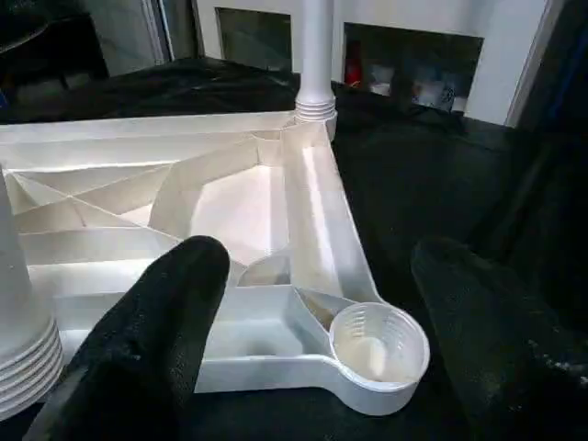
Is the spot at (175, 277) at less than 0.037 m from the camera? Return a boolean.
false
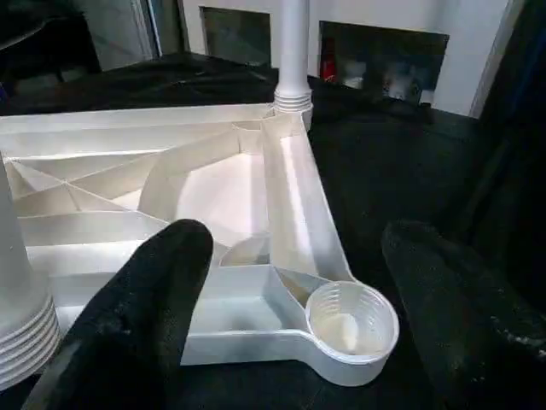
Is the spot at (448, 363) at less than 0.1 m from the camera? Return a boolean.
true
